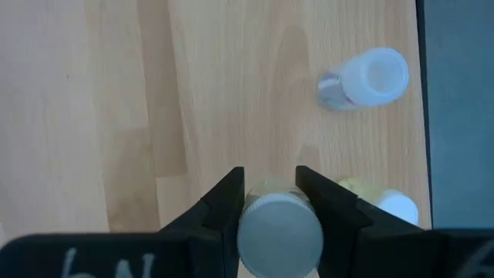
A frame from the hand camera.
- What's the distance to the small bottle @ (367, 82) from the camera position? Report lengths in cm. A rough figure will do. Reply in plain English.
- I'd estimate 14 cm.
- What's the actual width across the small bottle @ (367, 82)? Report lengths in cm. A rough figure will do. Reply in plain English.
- About 3 cm, judging by the image.
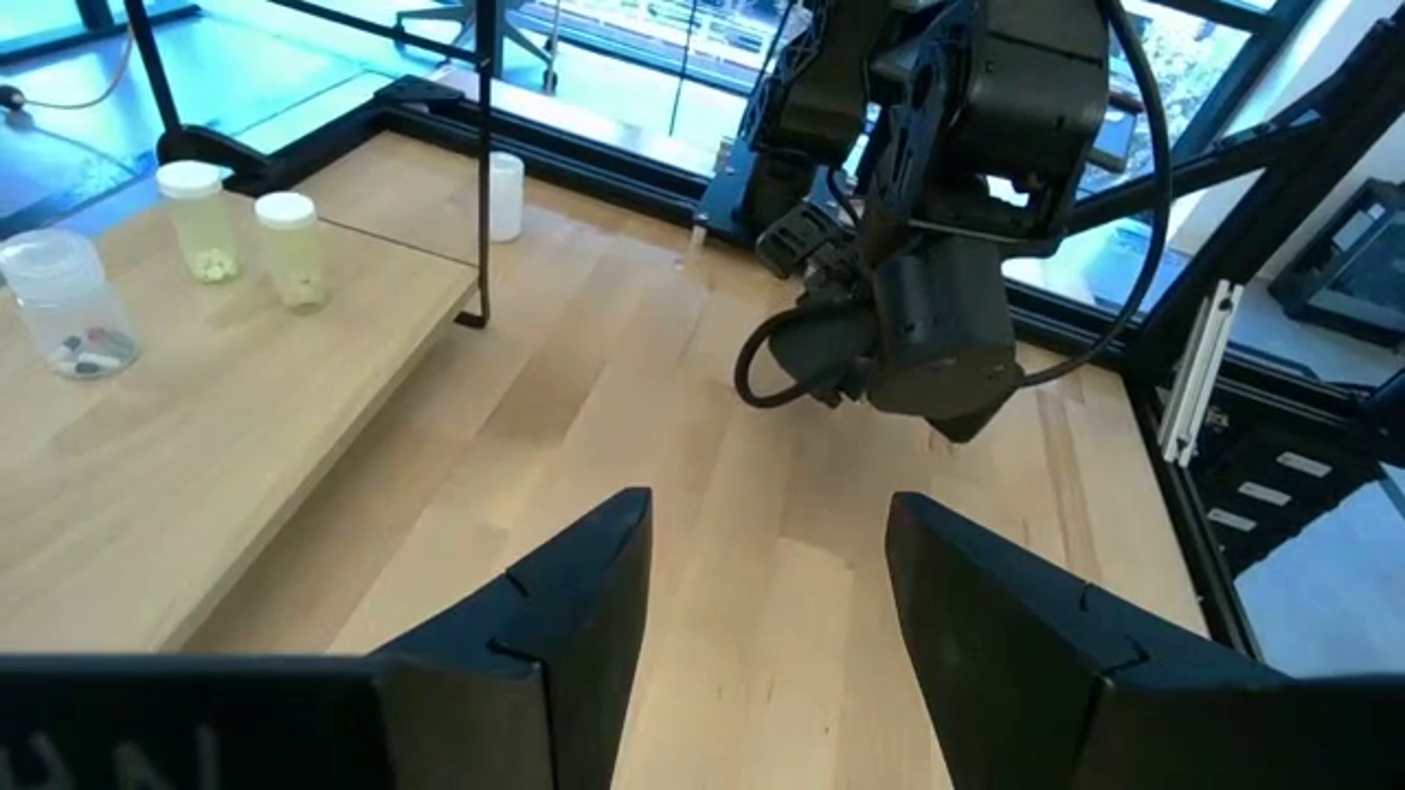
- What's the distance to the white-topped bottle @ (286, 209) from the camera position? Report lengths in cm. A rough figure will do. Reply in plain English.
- I'd estimate 36 cm.
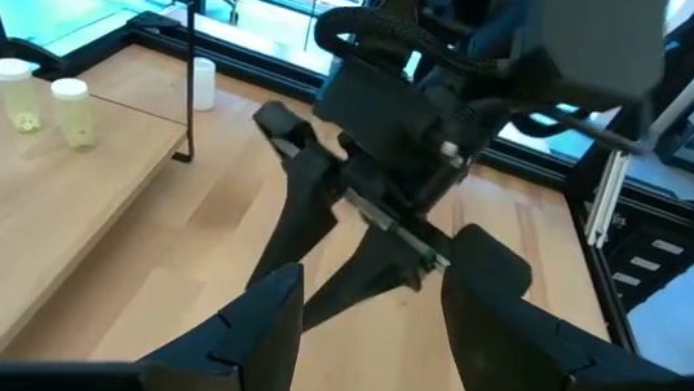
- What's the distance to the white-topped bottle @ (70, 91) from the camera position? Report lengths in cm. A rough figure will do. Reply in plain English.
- I'd estimate 35 cm.
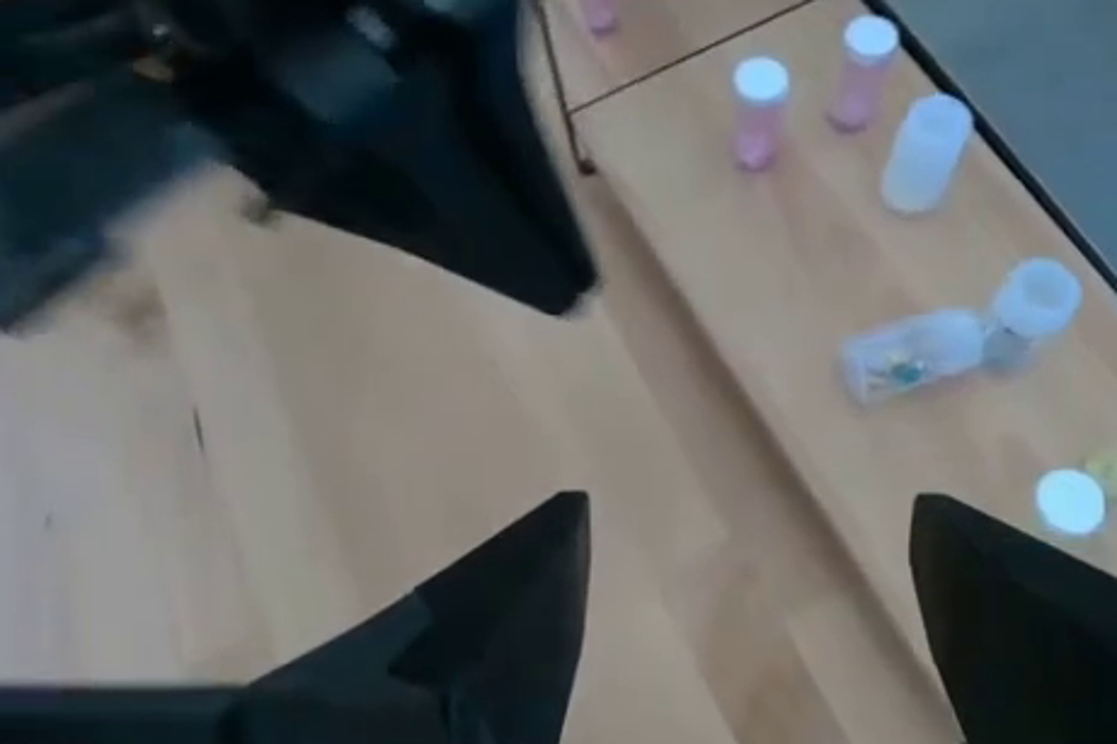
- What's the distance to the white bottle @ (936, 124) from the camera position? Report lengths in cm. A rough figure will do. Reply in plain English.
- I'd estimate 38 cm.
